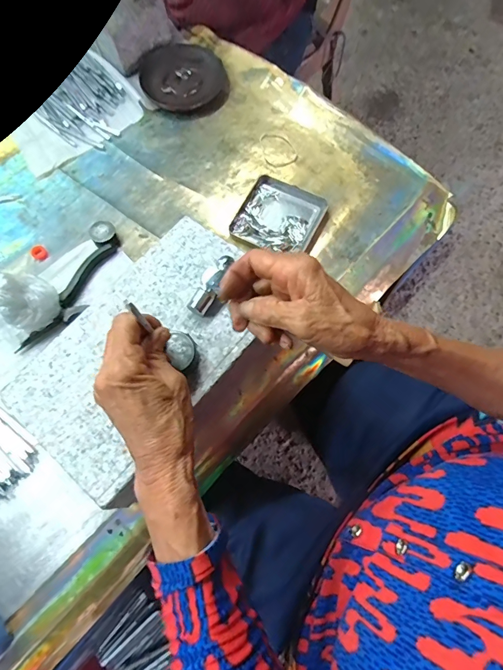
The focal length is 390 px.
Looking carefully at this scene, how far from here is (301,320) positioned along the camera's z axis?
0.263 metres

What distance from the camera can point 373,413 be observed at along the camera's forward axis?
1.477 ft

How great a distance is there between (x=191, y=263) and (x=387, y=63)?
4.894 feet

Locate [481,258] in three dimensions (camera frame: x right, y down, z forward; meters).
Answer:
(0.621, -0.207, 1.066)

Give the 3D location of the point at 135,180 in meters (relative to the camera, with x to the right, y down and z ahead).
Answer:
(-0.153, -0.204, 0.521)

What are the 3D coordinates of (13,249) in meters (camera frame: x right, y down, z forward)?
(-0.297, -0.107, 0.493)

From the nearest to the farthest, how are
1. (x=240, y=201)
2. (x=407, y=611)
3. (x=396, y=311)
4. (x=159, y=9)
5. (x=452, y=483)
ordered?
1. (x=407, y=611)
2. (x=452, y=483)
3. (x=240, y=201)
4. (x=159, y=9)
5. (x=396, y=311)

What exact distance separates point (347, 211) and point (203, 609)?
436 millimetres

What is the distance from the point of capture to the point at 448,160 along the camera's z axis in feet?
3.992

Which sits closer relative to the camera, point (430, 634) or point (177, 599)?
point (430, 634)

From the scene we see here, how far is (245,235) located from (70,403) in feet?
0.898

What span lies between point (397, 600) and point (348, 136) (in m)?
0.518

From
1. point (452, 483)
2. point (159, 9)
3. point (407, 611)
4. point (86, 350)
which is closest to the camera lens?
point (407, 611)

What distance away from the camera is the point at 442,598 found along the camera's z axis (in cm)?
22.6

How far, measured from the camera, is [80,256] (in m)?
0.477

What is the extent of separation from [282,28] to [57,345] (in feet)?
2.307

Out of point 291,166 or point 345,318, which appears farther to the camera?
point 291,166

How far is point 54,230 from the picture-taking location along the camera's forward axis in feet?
1.644

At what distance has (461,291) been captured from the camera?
3.383ft

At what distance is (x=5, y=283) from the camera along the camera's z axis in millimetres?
397

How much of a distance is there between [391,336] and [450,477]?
12.0cm

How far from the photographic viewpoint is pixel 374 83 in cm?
139.7

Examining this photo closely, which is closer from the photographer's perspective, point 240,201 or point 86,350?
point 86,350
